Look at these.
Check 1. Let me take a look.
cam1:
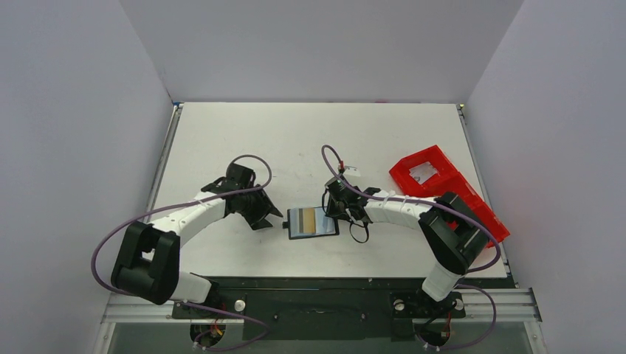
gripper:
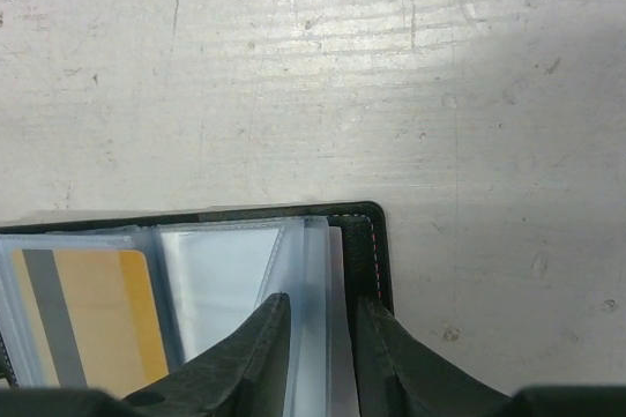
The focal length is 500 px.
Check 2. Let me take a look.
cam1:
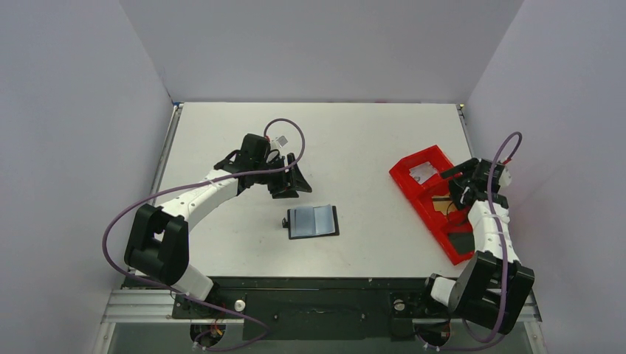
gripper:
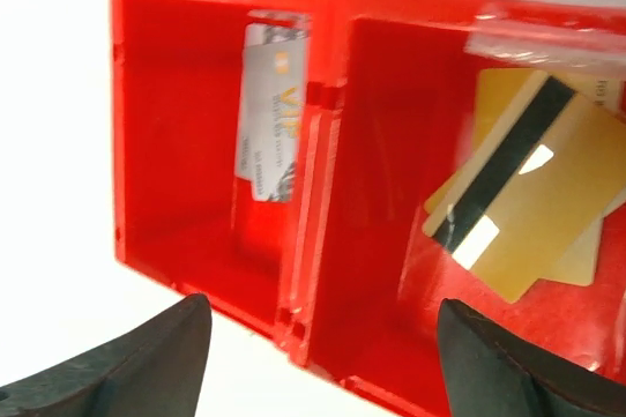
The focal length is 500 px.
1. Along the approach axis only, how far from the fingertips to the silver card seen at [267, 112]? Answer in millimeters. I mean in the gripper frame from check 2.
153 mm
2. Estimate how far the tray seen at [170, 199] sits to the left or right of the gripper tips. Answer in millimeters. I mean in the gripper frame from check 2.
85 mm left
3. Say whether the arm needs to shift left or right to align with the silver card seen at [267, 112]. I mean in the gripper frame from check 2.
left
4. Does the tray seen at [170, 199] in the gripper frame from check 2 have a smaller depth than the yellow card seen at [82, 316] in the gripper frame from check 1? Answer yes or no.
no
